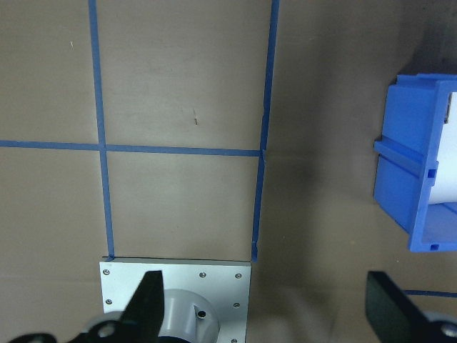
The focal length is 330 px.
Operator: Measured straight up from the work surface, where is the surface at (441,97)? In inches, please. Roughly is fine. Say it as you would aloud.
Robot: Five inches
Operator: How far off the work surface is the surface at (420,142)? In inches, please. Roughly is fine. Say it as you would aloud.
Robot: Four inches
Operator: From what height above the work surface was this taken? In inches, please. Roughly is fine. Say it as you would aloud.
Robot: Nineteen inches
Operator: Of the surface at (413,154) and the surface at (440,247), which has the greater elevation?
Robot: The surface at (440,247)
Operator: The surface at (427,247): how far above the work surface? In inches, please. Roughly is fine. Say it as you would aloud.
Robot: Six inches
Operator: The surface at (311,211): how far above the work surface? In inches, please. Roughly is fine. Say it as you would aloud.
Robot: Zero inches
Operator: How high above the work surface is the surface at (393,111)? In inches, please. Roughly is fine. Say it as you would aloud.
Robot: One inch
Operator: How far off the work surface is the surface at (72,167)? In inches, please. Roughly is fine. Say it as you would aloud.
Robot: Zero inches
